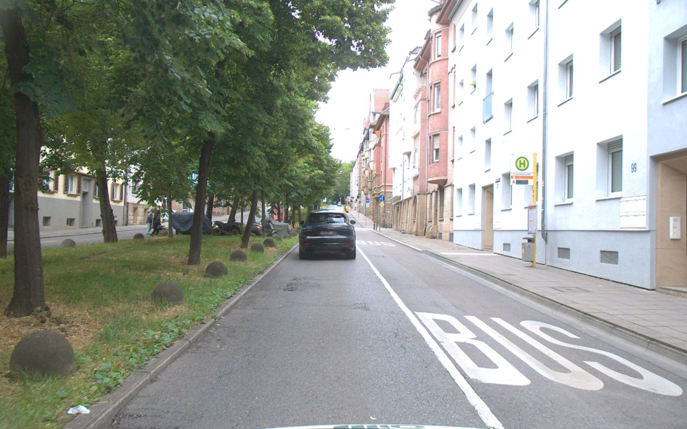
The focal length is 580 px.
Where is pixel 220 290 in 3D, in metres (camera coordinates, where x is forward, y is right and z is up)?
(10.23, -2.28, -1.34)

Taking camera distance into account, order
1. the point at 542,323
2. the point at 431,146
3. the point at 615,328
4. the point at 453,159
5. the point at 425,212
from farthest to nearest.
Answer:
the point at 425,212, the point at 431,146, the point at 453,159, the point at 542,323, the point at 615,328

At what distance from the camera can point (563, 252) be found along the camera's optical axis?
17445mm

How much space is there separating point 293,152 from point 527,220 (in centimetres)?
1055

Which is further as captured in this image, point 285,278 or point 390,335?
point 285,278

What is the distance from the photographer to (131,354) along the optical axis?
5.85 metres

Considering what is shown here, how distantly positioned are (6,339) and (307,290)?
252 inches

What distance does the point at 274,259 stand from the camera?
18.5 m

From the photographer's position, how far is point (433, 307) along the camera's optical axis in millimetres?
10177

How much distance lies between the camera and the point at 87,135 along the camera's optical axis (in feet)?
45.3

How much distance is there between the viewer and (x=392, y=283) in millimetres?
13048

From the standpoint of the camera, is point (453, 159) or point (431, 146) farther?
point (431, 146)

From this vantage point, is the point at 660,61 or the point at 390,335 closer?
the point at 390,335

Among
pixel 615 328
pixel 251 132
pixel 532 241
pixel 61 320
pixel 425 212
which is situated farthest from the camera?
pixel 425 212

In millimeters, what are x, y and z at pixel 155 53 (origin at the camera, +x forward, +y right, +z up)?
(6945, -2332, 1807)

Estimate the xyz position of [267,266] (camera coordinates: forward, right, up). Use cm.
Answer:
(1602, -227, -147)

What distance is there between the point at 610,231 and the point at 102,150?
14.2 meters

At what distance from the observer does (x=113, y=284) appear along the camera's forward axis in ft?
31.2

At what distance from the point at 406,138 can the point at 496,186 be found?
977 inches

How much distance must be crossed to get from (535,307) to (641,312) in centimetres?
206

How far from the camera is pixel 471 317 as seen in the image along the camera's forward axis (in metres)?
9.17

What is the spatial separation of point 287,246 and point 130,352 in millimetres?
19821

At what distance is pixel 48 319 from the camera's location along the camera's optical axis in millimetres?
6520
